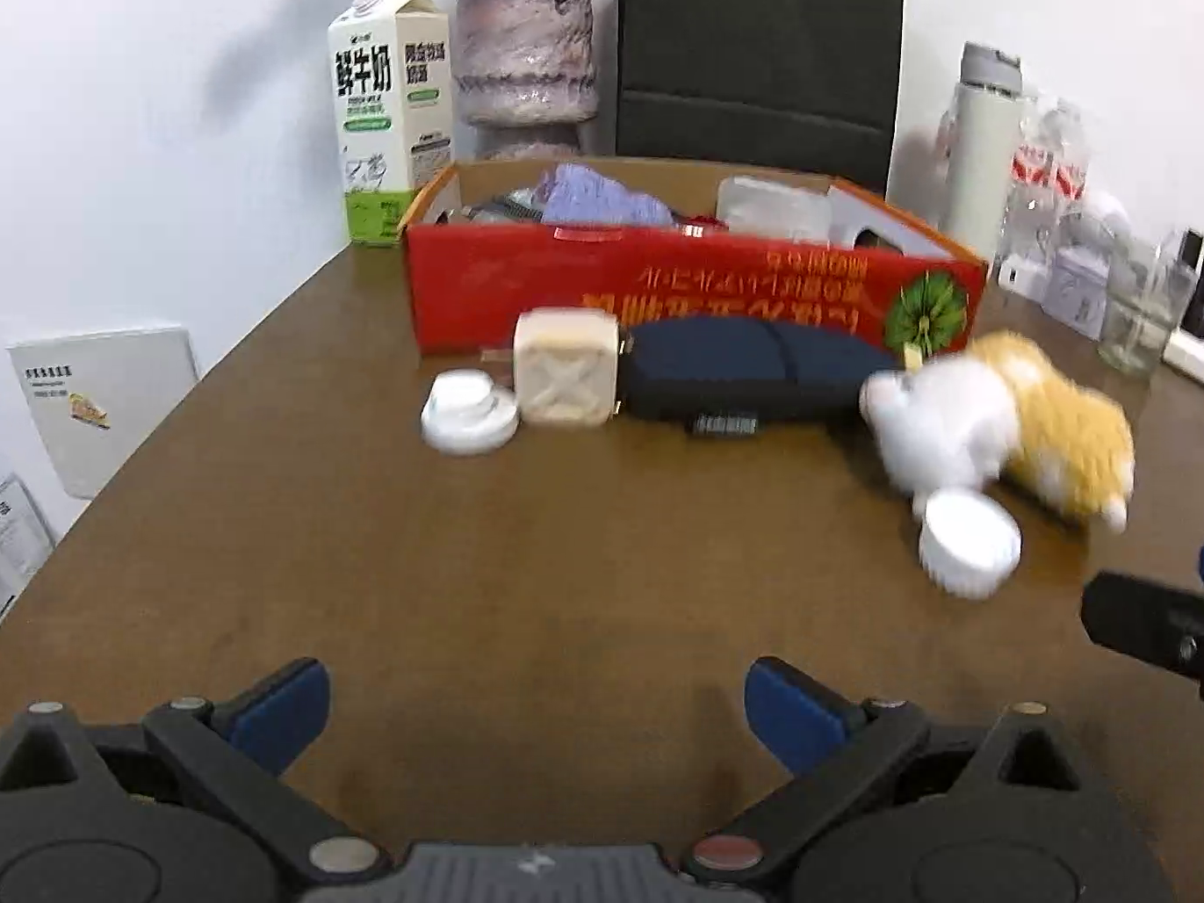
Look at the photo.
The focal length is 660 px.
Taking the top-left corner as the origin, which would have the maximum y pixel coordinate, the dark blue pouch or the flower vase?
The dark blue pouch

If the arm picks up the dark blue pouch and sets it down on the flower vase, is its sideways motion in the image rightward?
No

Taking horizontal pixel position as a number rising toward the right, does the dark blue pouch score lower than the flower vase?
No

